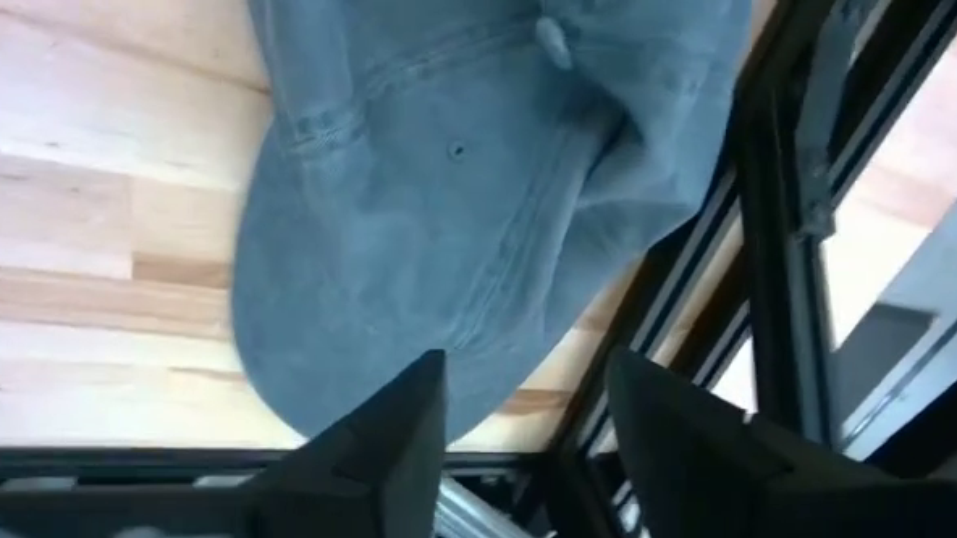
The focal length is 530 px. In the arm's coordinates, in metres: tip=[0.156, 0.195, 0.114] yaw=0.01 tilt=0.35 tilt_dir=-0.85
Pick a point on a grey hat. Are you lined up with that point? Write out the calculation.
Grey hat: pixel (463, 194)
Going straight down, the gripper lands at: (456, 181)
Offset right in the image ≈ 0.002 m
Offset up in the image ≈ -0.004 m
Image right, in the arm's axes = (cos(yaw), sin(yaw)) = (cos(0.01), sin(0.01)) = (1.000, 0.010)
Image up, in the arm's axes = (-sin(yaw), cos(yaw)) = (-0.010, 1.000)
Move = offset right · image right + offset up · image up = 0.002 · (1.000, 0.010) + (-0.004) · (-0.010, 1.000) = (0.002, -0.004) m
Goal = tip + move = (0.156, 0.195) + (0.002, -0.004) = (0.158, 0.191) m
Length of the move = √(0.002² + (-0.004)²) = 0.004 m
Lined up (within 0.02 m)? 0.004 < 0.02, so yes
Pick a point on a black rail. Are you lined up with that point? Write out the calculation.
Black rail: pixel (784, 243)
Going straight down, the gripper lands at: (456, 181)
Offset right in the image ≈ 0.144 m
Offset up in the image ≈ -0.040 m
Image right, in the arm's axes = (cos(yaw), sin(yaw)) = (cos(0.01), sin(0.01)) = (1.000, 0.010)
Image up, in the arm's axes = (-sin(yaw), cos(yaw)) = (-0.010, 1.000)
Move = offset right · image right + offset up · image up = 0.144 · (1.000, 0.010) + (-0.040) · (-0.010, 1.000) = (0.144, -0.039) m
Goal = tip + move = (0.156, 0.195) + (0.144, -0.039) = (0.300, 0.156) m
Length of the move = √(0.144² + (-0.039)²) = 0.149 m
Lined up (within 0.02 m)? 0.149 ≥ 0.02, so no
